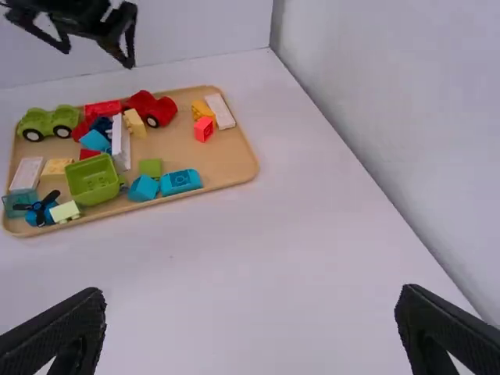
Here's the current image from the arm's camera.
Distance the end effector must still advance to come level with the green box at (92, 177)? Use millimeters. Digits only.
353

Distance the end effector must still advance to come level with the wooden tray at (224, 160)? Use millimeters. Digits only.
424

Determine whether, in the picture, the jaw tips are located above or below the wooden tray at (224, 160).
below

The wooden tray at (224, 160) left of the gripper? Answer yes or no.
yes

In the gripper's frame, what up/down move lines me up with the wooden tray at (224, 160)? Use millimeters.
down by 109

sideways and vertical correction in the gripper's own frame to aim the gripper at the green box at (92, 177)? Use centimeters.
left by 24.2, down by 11.1

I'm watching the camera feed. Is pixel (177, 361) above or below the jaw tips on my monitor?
below

